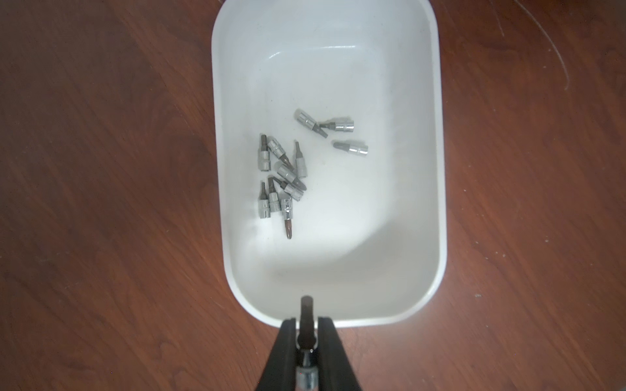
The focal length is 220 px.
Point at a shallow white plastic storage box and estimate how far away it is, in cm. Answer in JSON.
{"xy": [331, 57], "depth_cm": 22.6}
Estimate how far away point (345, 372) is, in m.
0.06
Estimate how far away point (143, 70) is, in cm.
23.9
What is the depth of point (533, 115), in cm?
22.3
